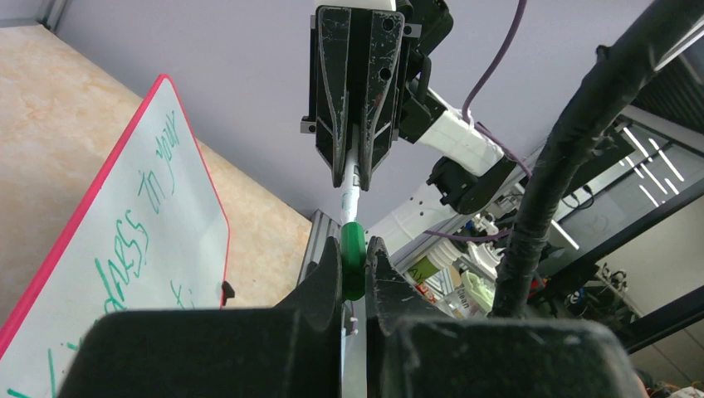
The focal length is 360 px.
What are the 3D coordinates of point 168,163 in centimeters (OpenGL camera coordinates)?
(-22.6, 4.2, -42.4)

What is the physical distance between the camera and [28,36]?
2.208 feet

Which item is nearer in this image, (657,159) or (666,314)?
(666,314)

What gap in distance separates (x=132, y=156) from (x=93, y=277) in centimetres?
13.0

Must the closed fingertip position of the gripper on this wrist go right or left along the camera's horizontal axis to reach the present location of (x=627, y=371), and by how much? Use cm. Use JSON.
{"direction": "right", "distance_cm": 2.3}

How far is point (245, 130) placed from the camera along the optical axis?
0.88m

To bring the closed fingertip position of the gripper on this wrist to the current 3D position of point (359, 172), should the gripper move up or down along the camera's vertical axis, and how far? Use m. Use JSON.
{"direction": "up", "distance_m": 0.036}

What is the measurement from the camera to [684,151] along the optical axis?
4.15 metres

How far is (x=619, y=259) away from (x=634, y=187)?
0.88 metres

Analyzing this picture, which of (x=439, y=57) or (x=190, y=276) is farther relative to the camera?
(x=439, y=57)

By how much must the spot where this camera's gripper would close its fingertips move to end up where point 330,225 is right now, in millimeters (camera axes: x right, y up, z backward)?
(-76, -51, -830)

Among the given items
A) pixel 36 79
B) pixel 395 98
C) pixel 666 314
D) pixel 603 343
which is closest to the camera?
pixel 603 343

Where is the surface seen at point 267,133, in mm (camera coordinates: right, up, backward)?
(-223, 161, -886)

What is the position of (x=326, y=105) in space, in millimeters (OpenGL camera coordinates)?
(-23, 70, -267)

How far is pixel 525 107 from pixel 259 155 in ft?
2.13

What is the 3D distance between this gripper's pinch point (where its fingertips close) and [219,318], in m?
0.12

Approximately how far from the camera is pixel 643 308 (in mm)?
3877

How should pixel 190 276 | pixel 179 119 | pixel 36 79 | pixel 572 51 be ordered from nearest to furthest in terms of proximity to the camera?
pixel 190 276 → pixel 179 119 → pixel 36 79 → pixel 572 51

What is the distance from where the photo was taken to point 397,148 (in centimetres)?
89.1

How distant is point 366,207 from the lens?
98.2cm

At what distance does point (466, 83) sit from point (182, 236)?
65.4 centimetres

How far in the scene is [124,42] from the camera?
792mm

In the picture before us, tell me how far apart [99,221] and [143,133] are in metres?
0.13

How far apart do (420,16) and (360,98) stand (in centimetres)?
12.8

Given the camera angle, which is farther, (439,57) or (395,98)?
(439,57)

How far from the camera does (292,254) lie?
31.18 inches

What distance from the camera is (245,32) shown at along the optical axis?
0.78m
